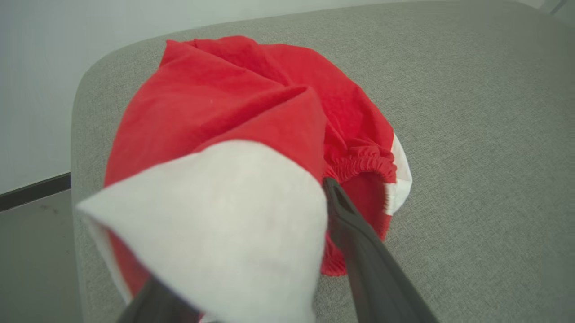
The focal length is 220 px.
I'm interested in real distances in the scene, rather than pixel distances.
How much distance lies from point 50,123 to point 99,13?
0.23m

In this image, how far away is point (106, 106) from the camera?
180 millimetres

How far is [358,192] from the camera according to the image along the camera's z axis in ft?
0.51

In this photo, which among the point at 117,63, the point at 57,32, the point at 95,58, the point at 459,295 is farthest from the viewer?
the point at 95,58

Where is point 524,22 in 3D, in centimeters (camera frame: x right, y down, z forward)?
(40.2, -26.4, 34.7)

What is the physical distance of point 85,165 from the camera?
16.4 centimetres

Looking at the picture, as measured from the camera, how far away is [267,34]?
9.55 inches

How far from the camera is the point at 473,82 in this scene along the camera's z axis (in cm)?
25.1

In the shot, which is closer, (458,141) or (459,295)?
(459,295)

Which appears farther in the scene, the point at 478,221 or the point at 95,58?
the point at 95,58

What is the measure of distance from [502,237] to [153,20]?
47.8 centimetres

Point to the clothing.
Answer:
(233,111)

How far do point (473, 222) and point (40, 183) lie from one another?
0.77 metres

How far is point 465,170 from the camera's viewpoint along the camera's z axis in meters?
0.19

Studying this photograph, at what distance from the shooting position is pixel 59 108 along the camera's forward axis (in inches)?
14.27

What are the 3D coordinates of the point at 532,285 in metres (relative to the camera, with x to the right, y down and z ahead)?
(0.182, 0.081, 0.153)

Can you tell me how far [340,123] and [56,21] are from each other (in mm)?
390

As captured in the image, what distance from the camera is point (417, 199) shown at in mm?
174
